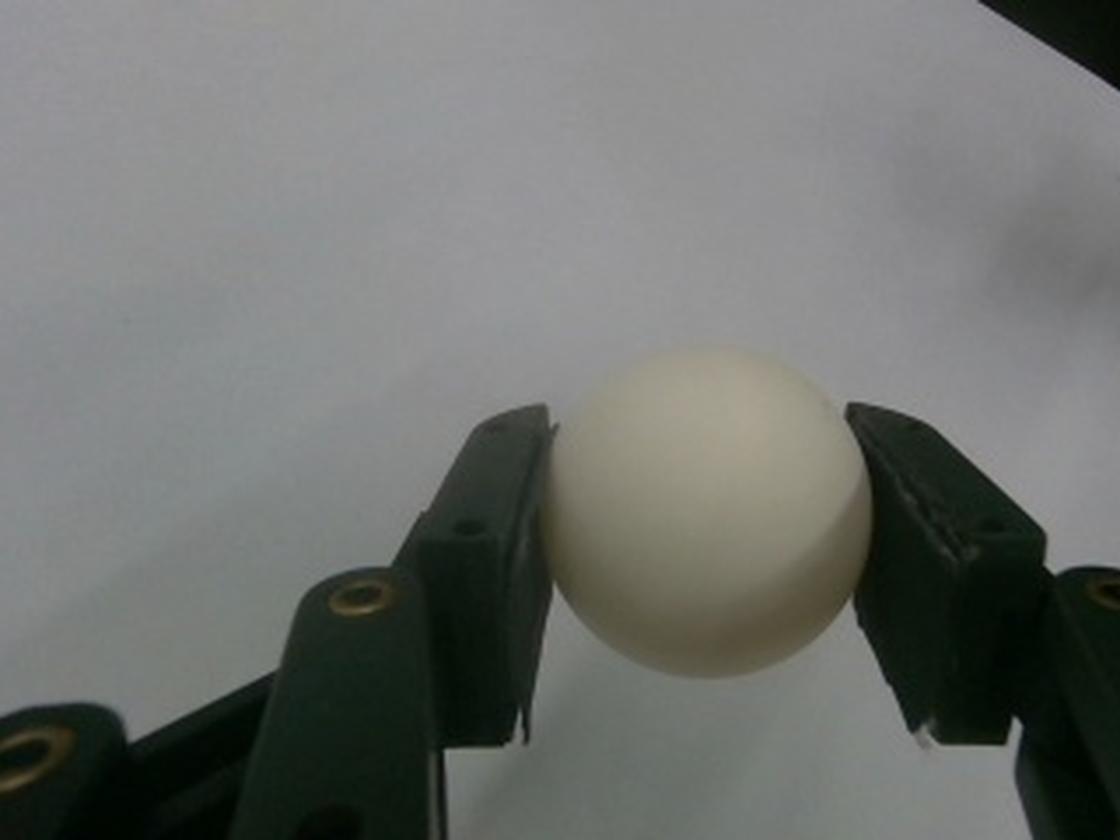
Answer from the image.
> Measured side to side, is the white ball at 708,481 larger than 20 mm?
yes
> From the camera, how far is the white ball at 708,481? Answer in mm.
70 mm
